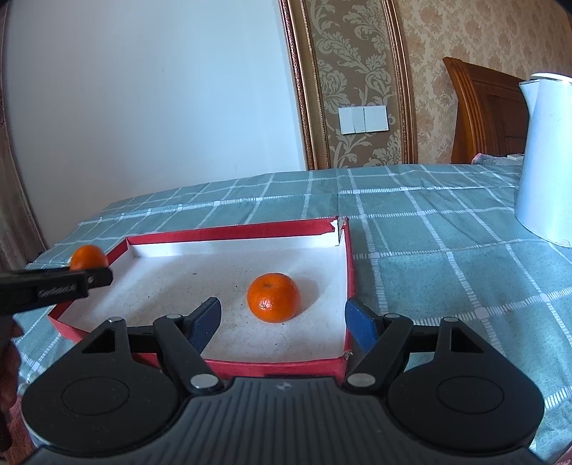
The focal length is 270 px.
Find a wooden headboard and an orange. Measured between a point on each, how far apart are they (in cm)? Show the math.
Wooden headboard: at (491, 112), depth ≈ 75.6 cm
Orange: at (272, 296), depth ≈ 21.0 cm
Gap across the image ≈ 103.3 cm
Depth gap = 75.6 - 21.0 = 54.6 cm
Distance = sqrt(gap across the image^2 + depth gap^2) = sqrt(103.3^2 + 54.6^2) = 116.8 cm
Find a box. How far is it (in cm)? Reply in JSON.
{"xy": [163, 273], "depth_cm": 31.6}
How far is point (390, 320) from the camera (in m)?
0.091
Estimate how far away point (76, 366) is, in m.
0.049
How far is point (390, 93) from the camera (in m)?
0.766
